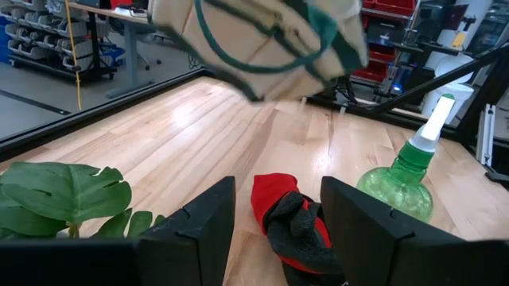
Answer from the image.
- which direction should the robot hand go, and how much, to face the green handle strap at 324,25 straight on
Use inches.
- You'd go 1.8 inches right and 3.0 inches up.
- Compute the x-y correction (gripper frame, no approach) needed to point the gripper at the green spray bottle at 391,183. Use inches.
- Shift 5.6 inches right and 3.4 inches down.
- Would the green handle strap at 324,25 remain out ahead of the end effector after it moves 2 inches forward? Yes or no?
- yes
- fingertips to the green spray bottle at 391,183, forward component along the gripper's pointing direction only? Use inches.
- About 6.4 inches, forward only.
